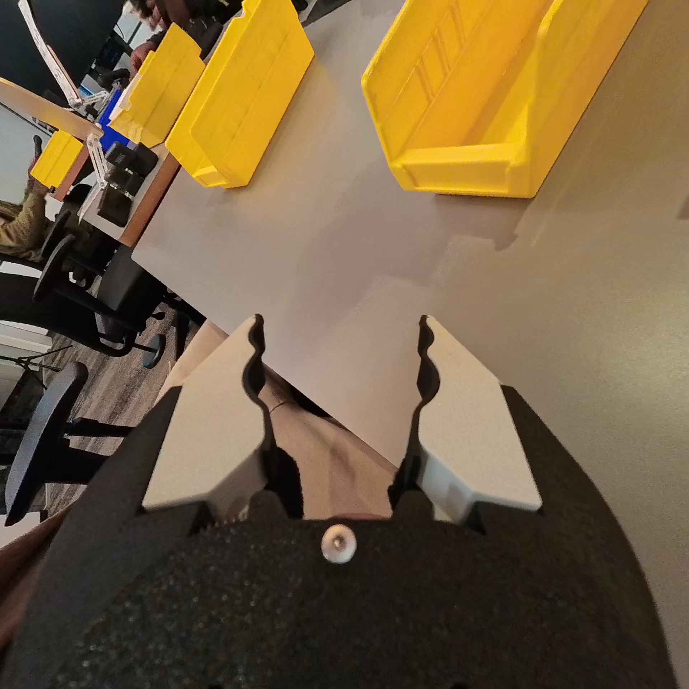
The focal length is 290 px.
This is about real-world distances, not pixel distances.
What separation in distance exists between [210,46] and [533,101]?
3.979 ft

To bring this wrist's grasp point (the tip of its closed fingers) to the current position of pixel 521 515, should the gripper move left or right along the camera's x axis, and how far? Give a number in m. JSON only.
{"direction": "right", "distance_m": 0.036}

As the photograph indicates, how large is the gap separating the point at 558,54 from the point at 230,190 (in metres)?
0.50

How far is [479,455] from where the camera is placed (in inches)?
2.69

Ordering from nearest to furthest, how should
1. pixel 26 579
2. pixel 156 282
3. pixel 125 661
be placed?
1. pixel 125 661
2. pixel 26 579
3. pixel 156 282

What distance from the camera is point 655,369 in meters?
0.14

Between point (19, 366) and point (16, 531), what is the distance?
248.3 cm

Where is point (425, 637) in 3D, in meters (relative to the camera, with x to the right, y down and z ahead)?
(0.011, 0.040, 0.040)

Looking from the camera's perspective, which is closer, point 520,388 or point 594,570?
point 594,570

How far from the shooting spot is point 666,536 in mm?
120

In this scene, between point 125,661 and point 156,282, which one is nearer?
point 125,661

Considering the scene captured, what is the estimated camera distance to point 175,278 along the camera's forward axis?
0.52 metres

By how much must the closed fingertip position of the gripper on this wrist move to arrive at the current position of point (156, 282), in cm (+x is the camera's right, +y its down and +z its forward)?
(-78.5, -24.4, 105.9)

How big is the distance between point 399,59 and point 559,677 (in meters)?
0.27

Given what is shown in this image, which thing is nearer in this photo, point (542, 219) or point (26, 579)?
point (542, 219)

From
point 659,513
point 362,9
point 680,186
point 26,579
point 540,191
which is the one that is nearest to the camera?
point 659,513

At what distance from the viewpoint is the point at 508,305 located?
185 mm

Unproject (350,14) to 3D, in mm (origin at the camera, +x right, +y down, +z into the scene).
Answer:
(10, -537, 471)

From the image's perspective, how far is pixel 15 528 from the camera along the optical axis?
1973mm

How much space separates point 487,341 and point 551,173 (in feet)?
0.41

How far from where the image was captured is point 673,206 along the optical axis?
0.15 meters

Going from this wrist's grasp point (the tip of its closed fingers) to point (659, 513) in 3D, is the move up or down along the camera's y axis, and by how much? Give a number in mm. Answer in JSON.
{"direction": "down", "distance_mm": 87}

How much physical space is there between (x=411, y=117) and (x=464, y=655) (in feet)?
0.88

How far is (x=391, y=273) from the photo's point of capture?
0.813ft

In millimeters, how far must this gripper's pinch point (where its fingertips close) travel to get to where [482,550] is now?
118

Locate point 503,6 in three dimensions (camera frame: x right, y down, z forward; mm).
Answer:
(123, -261, 223)

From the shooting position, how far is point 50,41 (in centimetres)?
245.1
